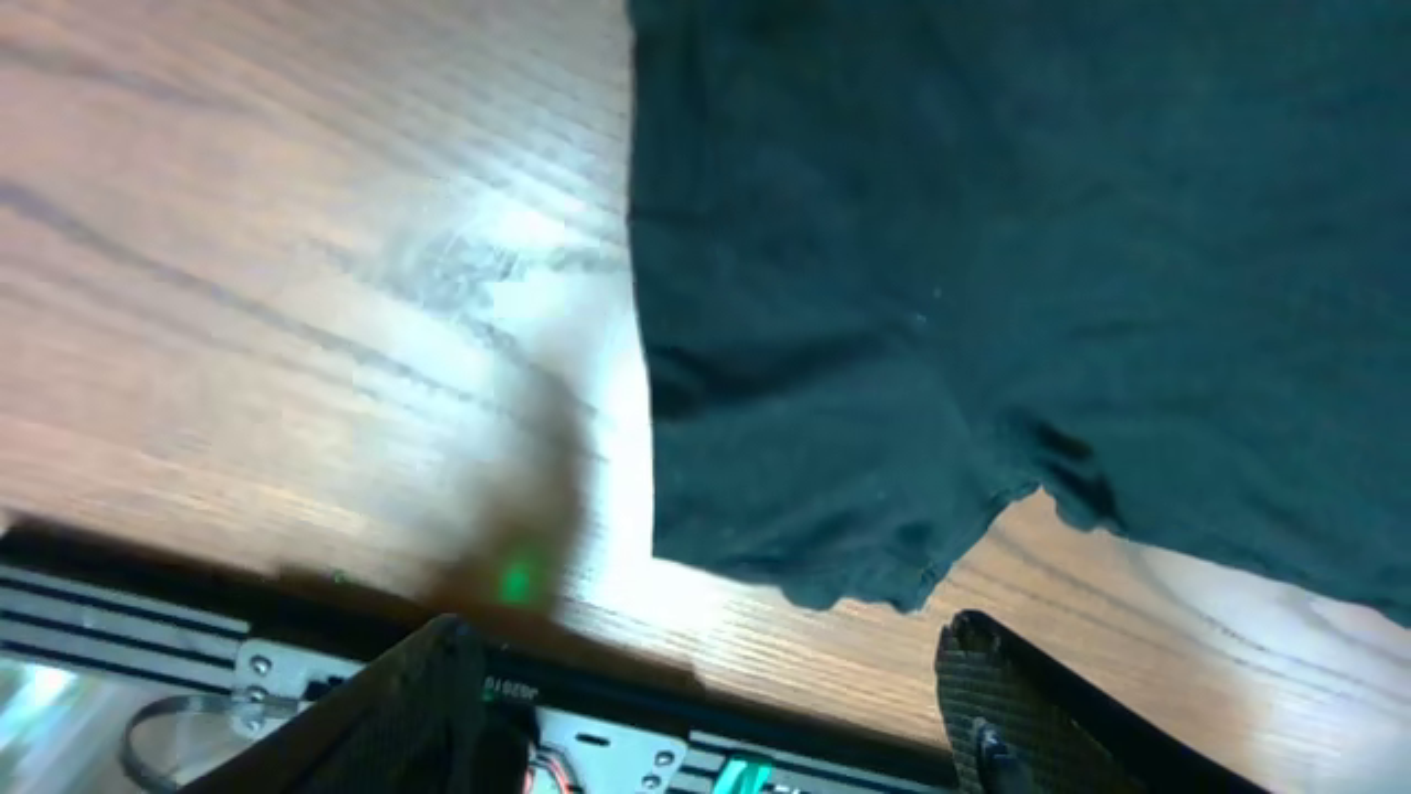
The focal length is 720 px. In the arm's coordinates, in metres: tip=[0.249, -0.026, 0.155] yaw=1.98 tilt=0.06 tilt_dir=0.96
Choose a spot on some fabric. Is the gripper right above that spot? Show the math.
Fabric: pixel (1021, 230)
Where the gripper would land: (694, 258)
Offset right in the picture ≈ 0.109 m
Offset up in the picture ≈ 0.010 m
Picture right, in the arm's axes = (cos(yaw), sin(yaw)) = (cos(1.98), sin(1.98)) = (-0.398, 0.917)
Picture up, in the arm's axes = (-sin(yaw), cos(yaw)) = (-0.917, -0.398)
Move = offset right × picture right + offset up × picture up = 0.109 × (-0.398, 0.917) + 0.010 × (-0.917, -0.398) = (-0.053, 0.096) m
New position = tip + move = (0.249, -0.026) + (-0.053, 0.096) = (0.196, 0.070) m
Distance to move = √((-0.053)² + 0.096²) = 0.110 m
Lined up (within 0.02 m)? 0.110 ≥ 0.02, so no
